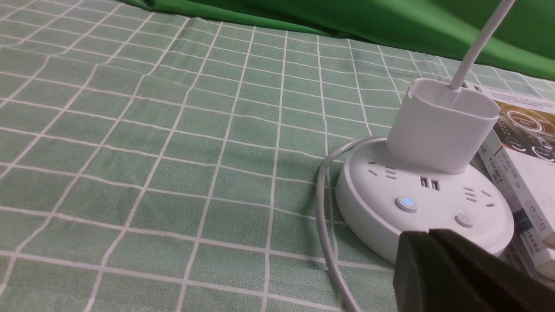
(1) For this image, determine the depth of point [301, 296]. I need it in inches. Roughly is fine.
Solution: 10 in.
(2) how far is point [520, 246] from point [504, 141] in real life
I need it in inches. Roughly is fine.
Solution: 4 in.
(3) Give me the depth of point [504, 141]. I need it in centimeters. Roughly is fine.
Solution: 38 cm.
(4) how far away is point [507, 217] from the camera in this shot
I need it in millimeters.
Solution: 301 mm.
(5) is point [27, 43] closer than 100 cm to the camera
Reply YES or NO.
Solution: YES.
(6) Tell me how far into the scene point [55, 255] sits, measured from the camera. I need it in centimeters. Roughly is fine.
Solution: 25 cm.
